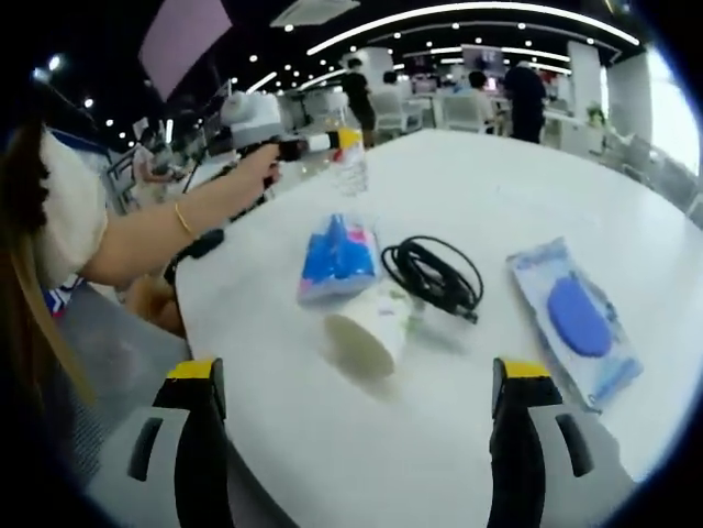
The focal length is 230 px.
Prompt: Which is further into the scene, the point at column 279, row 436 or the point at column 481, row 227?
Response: point at column 481, row 227

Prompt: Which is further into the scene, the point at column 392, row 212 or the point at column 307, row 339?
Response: point at column 392, row 212

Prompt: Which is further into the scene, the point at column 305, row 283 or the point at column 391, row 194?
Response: point at column 391, row 194

